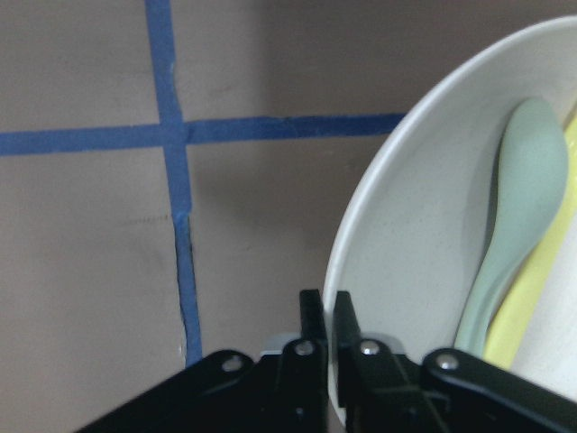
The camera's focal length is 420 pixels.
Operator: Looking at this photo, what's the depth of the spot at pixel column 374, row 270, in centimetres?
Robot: 17.8cm or so.
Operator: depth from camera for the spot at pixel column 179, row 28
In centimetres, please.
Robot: Roughly 17.1cm from the viewpoint.
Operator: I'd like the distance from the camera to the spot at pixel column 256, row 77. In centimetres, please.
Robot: Its depth is about 18.1cm.
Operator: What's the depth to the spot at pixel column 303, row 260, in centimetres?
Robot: Approximately 21.5cm.
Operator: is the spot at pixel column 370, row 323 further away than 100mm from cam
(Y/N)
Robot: Y.
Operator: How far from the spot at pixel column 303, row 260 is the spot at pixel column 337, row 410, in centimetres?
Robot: 8.3cm
